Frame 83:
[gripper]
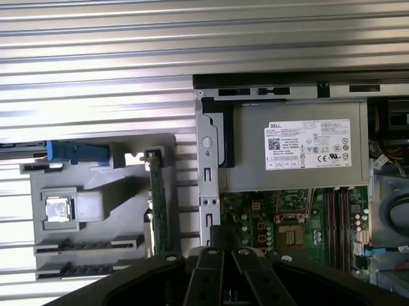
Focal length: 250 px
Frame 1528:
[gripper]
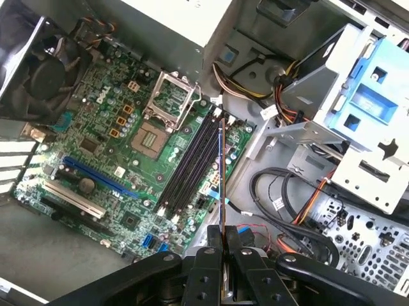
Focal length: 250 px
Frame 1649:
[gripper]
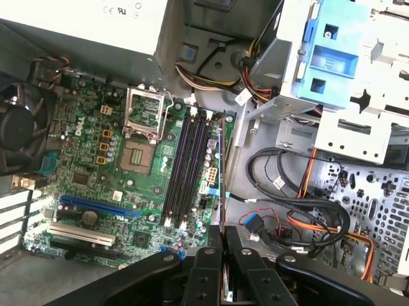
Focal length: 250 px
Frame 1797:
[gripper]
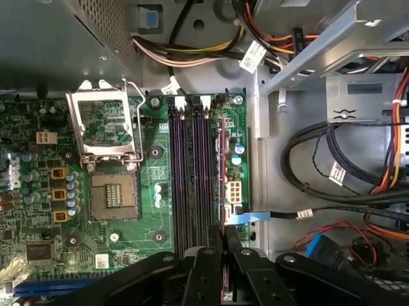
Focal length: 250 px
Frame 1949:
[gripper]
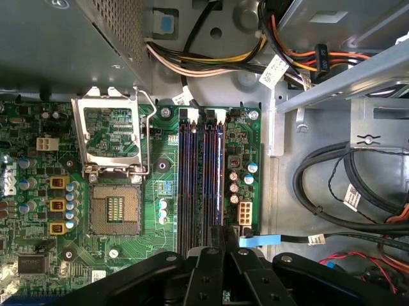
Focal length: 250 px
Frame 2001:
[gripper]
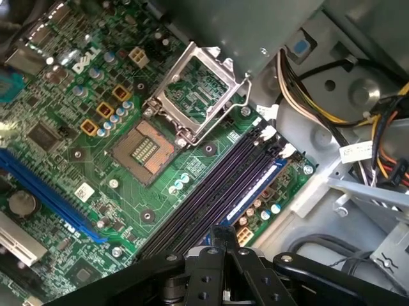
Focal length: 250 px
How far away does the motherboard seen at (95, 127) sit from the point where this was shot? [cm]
Maybe 19.6 centimetres.
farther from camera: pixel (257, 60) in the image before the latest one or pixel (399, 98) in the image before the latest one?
Pixel (257, 60) in the image before the latest one sits farther back.
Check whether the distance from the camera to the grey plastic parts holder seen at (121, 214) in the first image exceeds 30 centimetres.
yes
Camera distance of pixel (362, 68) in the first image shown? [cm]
Close to 37.1 centimetres.
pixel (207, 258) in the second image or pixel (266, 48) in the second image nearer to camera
Pixel (207, 258) in the second image sits closer.
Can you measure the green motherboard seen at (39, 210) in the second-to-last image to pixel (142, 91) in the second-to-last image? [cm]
They're about 13.0 centimetres apart.
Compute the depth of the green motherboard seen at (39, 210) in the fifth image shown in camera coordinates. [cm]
Approximately 20.4 centimetres.
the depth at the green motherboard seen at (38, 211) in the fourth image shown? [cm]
Roughly 21.8 centimetres from the viewpoint.
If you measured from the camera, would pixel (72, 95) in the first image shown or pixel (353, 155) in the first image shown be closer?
Should be pixel (353, 155) in the first image shown.
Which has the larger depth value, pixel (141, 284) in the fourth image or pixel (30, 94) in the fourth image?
Pixel (30, 94) in the fourth image is more distant.
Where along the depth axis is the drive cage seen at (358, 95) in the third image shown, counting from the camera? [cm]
The depth is 20.8 centimetres.
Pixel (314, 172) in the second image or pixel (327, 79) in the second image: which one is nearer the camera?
Pixel (327, 79) in the second image is closer.
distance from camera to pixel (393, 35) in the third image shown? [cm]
The camera is 20.9 centimetres from pixel (393, 35) in the third image shown.
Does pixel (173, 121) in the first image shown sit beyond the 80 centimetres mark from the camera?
no
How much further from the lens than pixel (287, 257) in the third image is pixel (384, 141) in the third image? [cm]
Just about 9.9 centimetres.
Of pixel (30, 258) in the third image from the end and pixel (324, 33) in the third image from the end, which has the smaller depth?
The nearer one is pixel (324, 33) in the third image from the end.
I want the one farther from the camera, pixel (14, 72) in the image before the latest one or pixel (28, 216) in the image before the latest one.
The farther one is pixel (28, 216) in the image before the latest one.
